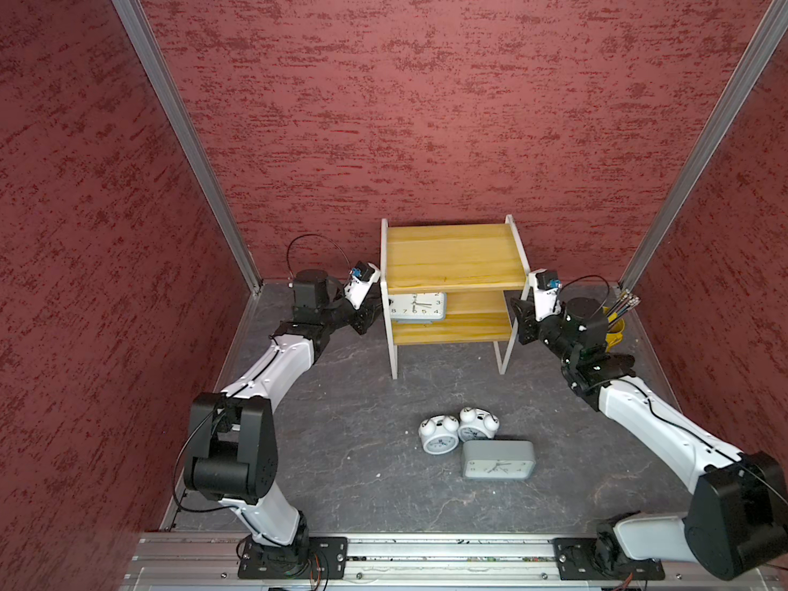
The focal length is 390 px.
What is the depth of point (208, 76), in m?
0.81
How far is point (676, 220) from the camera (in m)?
1.04
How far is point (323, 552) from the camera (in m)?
0.76
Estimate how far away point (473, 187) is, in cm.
100.6
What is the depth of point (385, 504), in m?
0.82
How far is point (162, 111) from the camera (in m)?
0.83
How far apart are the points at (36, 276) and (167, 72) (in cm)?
50.4
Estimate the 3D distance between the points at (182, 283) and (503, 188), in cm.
81.9
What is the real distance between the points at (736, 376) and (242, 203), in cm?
125.9
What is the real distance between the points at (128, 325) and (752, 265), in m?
1.25
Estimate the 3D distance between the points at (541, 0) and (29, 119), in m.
0.85
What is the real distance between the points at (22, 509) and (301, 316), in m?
0.47
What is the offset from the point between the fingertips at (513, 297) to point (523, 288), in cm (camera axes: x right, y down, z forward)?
0.8, -1.4, -5.0
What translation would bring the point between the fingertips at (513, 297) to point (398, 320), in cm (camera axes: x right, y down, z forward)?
-24.9, 5.0, 10.1
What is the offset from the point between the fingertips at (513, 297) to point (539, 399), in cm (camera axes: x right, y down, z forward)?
10.3, 24.8, 16.0
